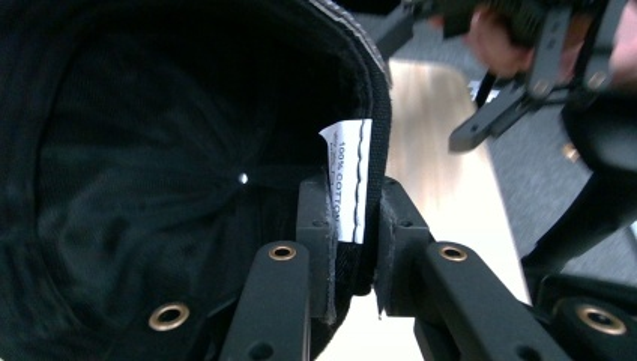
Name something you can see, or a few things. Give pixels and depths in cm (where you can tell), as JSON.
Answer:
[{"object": "cap", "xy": [150, 151]}, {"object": "white cloth label", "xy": [347, 176], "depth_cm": 8.8}]

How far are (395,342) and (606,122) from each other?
9.79 inches

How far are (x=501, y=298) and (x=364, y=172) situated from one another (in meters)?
0.043

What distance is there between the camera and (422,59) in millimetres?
1391

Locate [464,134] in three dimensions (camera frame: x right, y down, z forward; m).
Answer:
(0.072, -0.023, 0.160)

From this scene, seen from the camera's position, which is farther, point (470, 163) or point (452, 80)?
point (452, 80)

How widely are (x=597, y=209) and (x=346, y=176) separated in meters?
0.388

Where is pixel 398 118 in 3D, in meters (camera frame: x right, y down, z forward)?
(0.066, -0.052, 0.270)

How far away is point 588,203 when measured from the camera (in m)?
0.346

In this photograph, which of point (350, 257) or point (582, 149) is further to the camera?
point (582, 149)

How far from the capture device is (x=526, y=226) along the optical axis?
1.010 metres

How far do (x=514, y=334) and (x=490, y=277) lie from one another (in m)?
0.014

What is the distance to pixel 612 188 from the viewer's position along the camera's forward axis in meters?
0.311

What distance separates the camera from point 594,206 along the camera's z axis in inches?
13.48

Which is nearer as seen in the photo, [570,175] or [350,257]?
[350,257]

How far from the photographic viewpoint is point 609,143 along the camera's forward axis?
25.4cm

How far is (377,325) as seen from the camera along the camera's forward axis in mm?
184

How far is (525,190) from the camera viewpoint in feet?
3.543
